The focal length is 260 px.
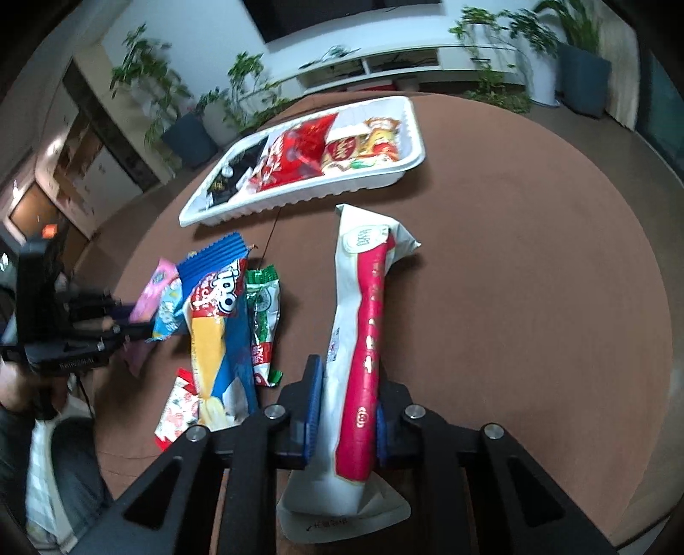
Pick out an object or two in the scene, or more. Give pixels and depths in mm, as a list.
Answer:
- blue-and-yellow biscuit packet (222, 332): 130 mm
- orange packet (378, 142): 225 mm
- green-and-white sachet (263, 315): 165 mm
- long white-and-red wrapper (362, 315): 98 mm

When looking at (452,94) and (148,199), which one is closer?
(452,94)

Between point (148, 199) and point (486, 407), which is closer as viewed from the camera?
point (486, 407)

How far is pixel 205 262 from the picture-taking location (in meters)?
0.15

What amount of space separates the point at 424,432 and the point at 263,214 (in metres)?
0.25

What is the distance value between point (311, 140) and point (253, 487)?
28.4cm

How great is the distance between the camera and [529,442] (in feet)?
0.29

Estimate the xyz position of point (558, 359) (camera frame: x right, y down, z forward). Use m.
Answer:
(0.121, 0.037, 0.105)

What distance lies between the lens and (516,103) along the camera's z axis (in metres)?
1.05

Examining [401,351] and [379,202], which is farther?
[379,202]

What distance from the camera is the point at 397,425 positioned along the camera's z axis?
0.07 metres

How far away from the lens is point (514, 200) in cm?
17.0

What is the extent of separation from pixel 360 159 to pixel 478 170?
0.11 m

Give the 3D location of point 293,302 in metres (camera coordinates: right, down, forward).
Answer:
(-0.034, 0.006, 0.185)

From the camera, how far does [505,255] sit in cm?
15.0

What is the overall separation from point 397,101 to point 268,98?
1875 mm

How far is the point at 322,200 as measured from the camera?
0.769 feet

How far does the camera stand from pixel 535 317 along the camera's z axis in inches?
4.83
